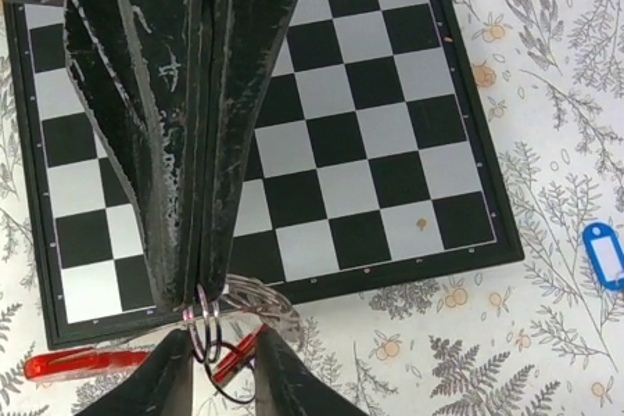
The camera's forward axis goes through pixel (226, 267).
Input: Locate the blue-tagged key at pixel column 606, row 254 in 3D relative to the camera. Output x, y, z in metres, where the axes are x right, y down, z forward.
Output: (0.262, -0.009, 0.410)
